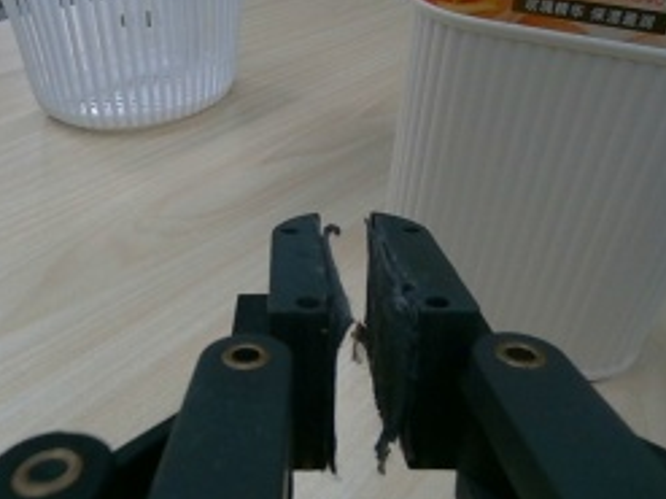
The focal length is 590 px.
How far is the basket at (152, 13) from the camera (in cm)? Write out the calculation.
Actual size ≈ 12.5 cm
Endpoints: (6, 13), (238, 13)
Apparent size = 238 - 6 = 232 px
Distance = focal length · actual size / apparent size = 590 · 12.5 / 232 = 31.8 cm
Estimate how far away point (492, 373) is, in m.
0.067
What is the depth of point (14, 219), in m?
0.266
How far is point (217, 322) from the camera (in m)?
0.219
